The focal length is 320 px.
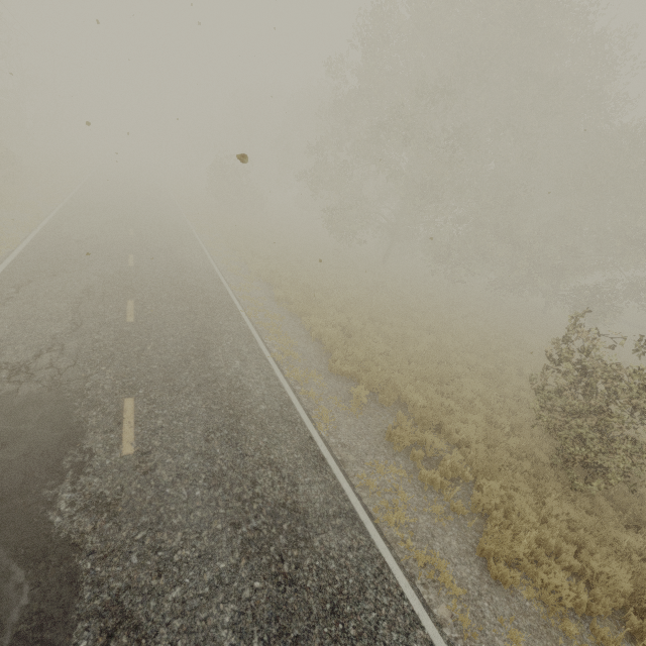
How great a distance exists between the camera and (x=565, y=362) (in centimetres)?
800

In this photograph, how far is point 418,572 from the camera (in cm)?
525

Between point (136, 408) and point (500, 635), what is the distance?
7198 mm

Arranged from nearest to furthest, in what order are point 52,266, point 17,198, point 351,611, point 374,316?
point 351,611 < point 52,266 < point 374,316 < point 17,198

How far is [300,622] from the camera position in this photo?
13.4 ft

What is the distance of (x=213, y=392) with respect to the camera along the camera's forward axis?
298 inches

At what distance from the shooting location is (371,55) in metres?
18.5

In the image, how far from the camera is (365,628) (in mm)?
4234

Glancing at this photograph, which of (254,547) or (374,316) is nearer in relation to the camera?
(254,547)

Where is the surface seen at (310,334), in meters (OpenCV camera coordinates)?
(-0.48, 0.44, 12.16)

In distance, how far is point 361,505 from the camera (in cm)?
599

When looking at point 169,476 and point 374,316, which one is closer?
point 169,476

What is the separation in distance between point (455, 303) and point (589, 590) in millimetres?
16631

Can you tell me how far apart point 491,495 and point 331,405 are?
4.06m

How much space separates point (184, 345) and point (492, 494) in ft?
27.0

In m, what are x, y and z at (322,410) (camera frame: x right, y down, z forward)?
(-0.01, 2.24, 8.28)

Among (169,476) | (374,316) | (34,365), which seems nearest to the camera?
(169,476)

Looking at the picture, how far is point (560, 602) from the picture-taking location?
516 centimetres

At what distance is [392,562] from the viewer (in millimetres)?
5156

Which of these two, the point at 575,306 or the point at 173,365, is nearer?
the point at 173,365

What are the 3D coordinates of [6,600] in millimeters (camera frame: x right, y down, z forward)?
(-3511, 3074, 3584)

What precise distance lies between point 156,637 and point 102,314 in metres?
8.22
